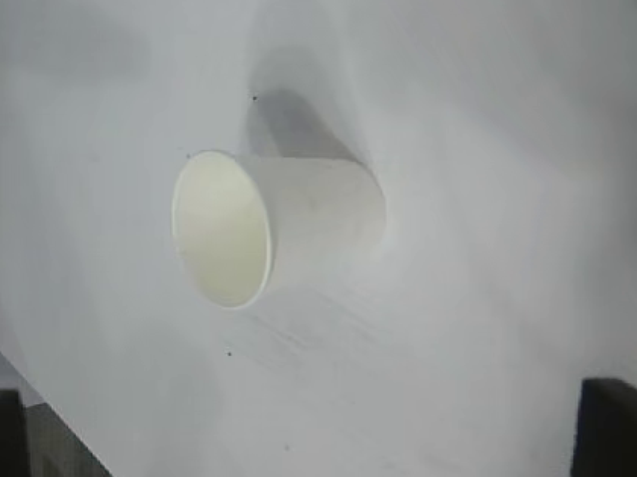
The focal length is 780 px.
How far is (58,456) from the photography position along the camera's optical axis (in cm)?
235.3

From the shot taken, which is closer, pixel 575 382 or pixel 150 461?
pixel 575 382

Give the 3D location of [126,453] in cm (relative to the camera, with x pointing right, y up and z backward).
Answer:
(-13.3, -15.0, -53.6)

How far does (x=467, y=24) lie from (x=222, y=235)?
0.13 metres

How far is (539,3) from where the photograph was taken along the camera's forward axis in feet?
0.94

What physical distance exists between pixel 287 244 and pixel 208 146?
6.26 inches

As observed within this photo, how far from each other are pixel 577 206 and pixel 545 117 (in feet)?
0.11

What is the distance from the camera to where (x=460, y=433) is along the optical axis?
0.33 meters

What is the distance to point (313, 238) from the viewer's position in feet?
1.03

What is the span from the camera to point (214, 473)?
0.46m

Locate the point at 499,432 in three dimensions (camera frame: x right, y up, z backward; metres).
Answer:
(0.073, -0.079, -0.318)

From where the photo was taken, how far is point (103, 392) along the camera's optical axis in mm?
554

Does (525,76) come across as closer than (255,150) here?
Yes

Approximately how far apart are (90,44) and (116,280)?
6.41 inches

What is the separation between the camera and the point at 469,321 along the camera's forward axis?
1.059 ft

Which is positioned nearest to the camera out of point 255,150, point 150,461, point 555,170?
point 555,170

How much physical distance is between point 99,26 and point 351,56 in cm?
23.6

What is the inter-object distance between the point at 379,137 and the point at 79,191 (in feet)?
0.95

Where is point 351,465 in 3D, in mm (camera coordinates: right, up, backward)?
(16, -111, -382)

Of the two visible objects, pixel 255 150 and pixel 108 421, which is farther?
pixel 108 421

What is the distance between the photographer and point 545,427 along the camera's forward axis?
30.3 centimetres

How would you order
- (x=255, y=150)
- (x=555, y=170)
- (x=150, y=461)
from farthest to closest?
(x=150, y=461) → (x=255, y=150) → (x=555, y=170)

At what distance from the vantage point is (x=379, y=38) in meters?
0.34
